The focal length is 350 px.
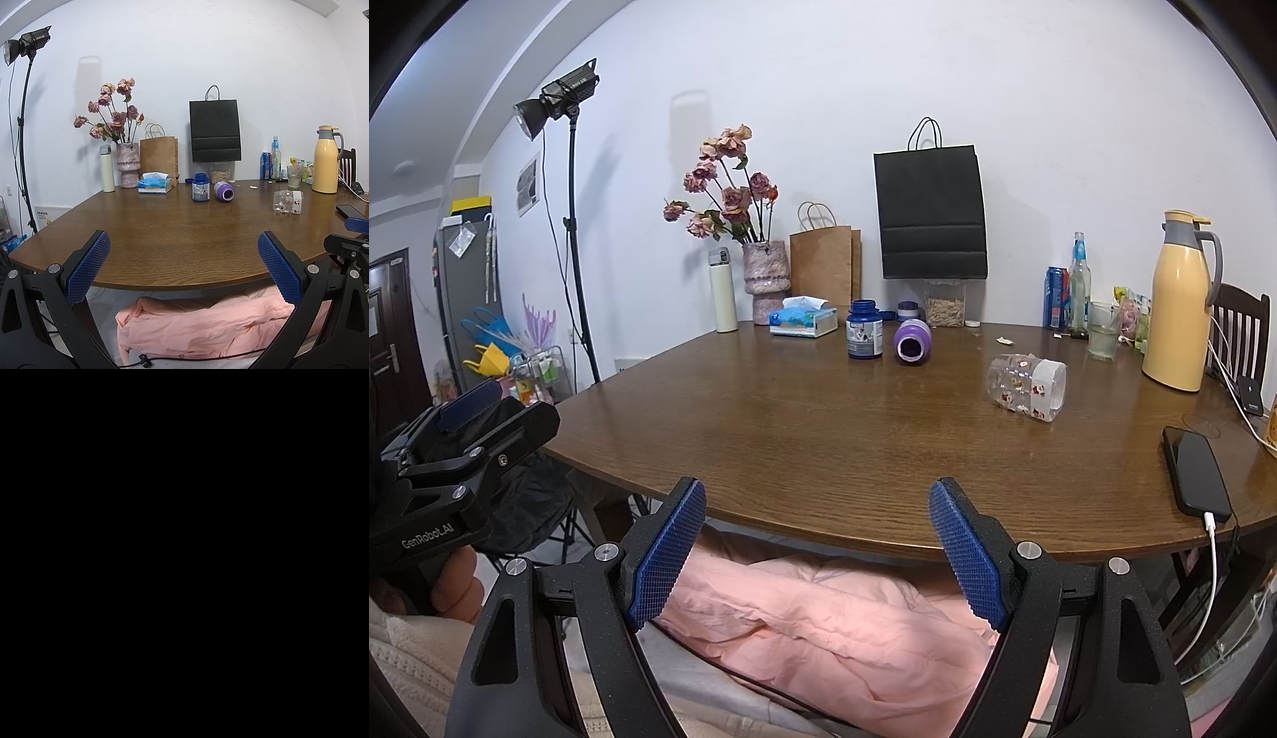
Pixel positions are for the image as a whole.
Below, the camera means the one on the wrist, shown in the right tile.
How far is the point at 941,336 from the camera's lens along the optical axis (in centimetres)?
71.0

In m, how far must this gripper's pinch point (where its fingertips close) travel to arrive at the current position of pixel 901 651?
0.17

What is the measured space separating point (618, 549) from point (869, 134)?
101.4 centimetres

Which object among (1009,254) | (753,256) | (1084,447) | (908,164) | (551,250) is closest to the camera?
(1084,447)

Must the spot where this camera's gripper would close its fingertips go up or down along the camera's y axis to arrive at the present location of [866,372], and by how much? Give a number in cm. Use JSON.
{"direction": "up", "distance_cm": 5.5}

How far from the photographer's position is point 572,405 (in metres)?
0.50

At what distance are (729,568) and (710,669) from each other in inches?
4.33

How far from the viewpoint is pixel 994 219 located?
0.74 meters

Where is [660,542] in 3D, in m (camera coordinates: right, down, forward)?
(-0.040, 0.040, 0.075)

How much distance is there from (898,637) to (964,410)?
0.878ft

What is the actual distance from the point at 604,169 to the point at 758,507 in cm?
159.1

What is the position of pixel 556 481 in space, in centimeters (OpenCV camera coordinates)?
(-86.0, 31.9, 87.7)

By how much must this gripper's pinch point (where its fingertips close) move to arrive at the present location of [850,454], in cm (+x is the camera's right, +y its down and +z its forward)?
(2.9, 3.0, 19.3)

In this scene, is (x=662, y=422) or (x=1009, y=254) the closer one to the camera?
(x=662, y=422)

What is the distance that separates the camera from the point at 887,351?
632mm

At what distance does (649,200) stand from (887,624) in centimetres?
140.0

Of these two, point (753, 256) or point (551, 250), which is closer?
point (753, 256)

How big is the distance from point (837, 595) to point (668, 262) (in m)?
1.23

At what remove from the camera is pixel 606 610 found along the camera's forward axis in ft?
0.17

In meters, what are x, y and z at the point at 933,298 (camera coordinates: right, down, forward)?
(0.280, -0.209, 0.792)

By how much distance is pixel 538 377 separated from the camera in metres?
1.46

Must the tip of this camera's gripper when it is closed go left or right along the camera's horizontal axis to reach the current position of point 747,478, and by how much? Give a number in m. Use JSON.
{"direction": "left", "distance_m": 0.064}

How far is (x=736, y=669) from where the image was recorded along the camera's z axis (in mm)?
226

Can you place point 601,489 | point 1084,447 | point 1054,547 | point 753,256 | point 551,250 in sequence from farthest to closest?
point 551,250
point 753,256
point 601,489
point 1084,447
point 1054,547

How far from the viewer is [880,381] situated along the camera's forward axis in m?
0.49

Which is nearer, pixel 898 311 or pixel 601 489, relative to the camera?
pixel 601 489

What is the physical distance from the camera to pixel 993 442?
313mm
